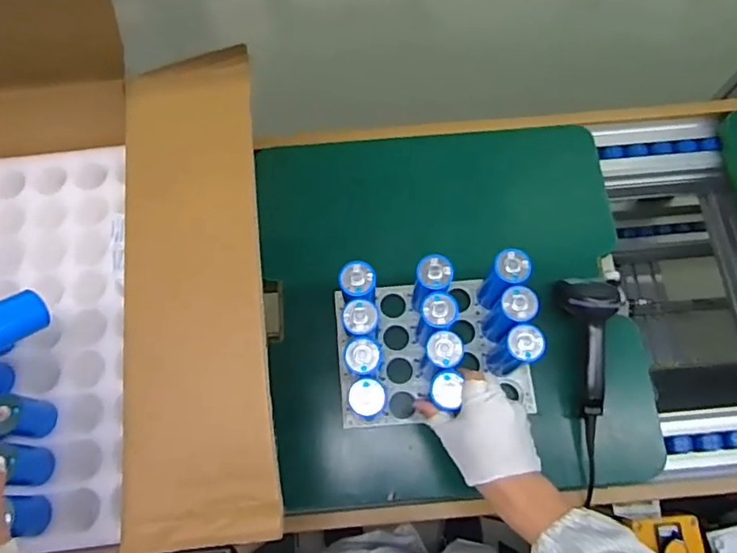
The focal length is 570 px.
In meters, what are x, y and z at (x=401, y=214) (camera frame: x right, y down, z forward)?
(0.050, -0.094, 0.865)

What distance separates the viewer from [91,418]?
62.6 cm

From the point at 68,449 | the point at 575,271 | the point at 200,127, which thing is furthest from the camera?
the point at 575,271

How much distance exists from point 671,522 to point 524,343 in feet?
1.058

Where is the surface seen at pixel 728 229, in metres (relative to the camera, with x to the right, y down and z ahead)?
(0.590, -0.078, 0.933)

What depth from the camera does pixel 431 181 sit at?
0.866 meters

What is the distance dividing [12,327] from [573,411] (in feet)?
2.054

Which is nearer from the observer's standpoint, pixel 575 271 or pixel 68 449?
pixel 68 449

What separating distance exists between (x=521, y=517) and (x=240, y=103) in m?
0.473

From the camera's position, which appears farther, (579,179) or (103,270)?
(579,179)

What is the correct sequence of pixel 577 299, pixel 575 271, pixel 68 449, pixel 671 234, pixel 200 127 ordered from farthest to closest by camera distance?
pixel 671 234
pixel 575 271
pixel 577 299
pixel 68 449
pixel 200 127

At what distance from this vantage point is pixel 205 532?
17.72 inches

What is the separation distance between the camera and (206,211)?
0.530 m

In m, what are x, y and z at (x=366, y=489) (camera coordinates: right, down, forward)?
(-0.002, 0.258, 0.691)

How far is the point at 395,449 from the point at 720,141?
0.677 m

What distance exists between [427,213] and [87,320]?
1.598ft

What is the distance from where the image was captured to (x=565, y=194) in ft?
2.702

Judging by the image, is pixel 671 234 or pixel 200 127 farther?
pixel 671 234

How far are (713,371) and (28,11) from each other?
1329 millimetres

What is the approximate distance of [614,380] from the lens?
0.727 m

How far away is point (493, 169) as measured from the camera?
0.860 meters

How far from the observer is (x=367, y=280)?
0.621 metres

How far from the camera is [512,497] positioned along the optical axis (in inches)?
21.27
